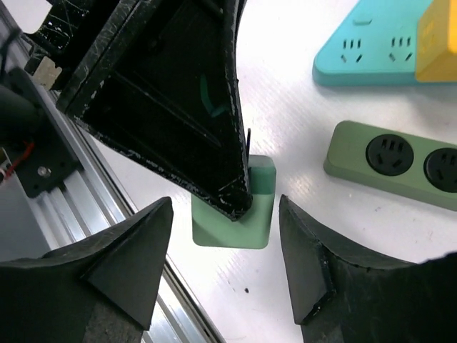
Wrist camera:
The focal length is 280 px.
1. What is the current distance between the fingertips and the yellow block @ (440, 39)?
That's about 20.2 centimeters.
2. What forward advance puts the fingertips level with the teal strip @ (364, 57)?
Looks like 16.6 centimeters.
3. Distance from the end of the fingers to the green strip @ (389, 161), please.
15.7 centimeters away.
4. Need to know: does aligning with the teal strip @ (364, 57) require a leftward move of the jaws? Yes or no?
no
